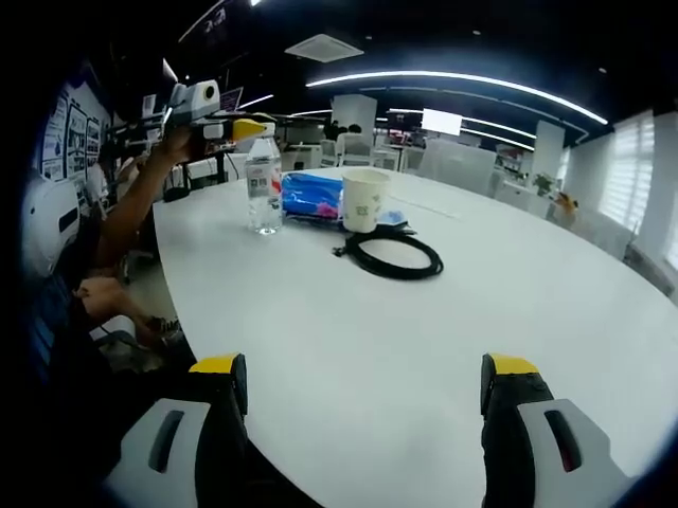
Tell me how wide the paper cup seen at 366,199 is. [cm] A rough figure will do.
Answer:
Around 6 cm
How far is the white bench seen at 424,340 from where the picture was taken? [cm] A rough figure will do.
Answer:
Around 19 cm
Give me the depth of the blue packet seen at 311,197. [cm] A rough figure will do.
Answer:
Around 38 cm
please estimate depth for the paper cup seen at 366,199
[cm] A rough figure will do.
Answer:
Around 31 cm
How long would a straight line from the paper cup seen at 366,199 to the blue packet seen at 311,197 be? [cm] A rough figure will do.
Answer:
Around 12 cm
